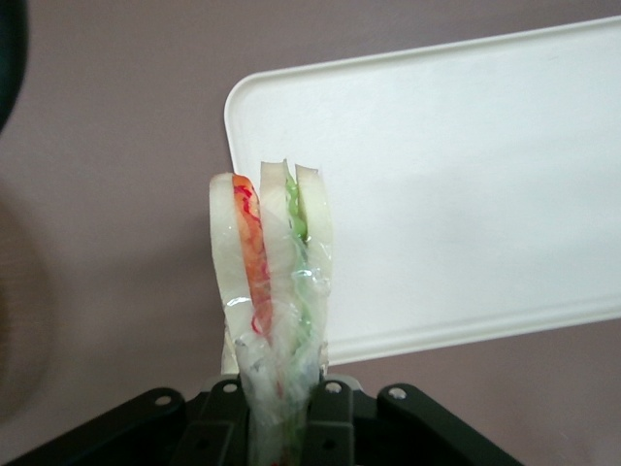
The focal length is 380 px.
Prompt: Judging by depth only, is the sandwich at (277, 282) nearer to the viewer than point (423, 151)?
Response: Yes

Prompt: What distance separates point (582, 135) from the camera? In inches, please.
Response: 13.1in

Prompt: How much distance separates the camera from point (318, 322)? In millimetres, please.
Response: 136mm

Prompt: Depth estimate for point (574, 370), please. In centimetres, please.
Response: 38.0cm

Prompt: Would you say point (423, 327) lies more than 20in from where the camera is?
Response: No

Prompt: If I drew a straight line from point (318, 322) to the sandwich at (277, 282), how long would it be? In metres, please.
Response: 0.021m

